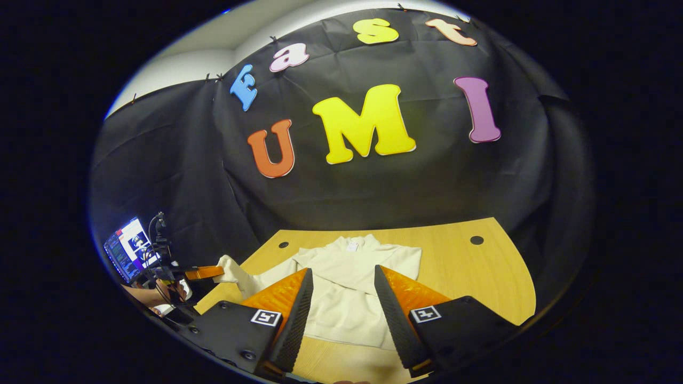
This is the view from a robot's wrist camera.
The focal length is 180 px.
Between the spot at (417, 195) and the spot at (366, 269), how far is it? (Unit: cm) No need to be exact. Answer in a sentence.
Measured in 3D, the distance from the spot at (366, 269) to the spot at (417, 195) is 37 cm.
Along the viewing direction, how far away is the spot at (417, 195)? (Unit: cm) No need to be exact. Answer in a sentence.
The spot at (417, 195) appears at a camera distance of 63 cm.
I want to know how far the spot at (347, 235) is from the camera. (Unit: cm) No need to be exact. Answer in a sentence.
The camera sees the spot at (347, 235) at a depth of 76 cm.
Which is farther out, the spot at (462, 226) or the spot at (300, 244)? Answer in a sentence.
As for the spot at (462, 226) and the spot at (300, 244), the farther away is the spot at (300, 244).
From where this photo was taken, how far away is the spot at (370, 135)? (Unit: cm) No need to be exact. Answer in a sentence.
The camera is separated from the spot at (370, 135) by 60 cm.
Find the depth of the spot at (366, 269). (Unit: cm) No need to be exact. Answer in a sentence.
From where the picture was taken, the spot at (366, 269) is about 50 cm away.
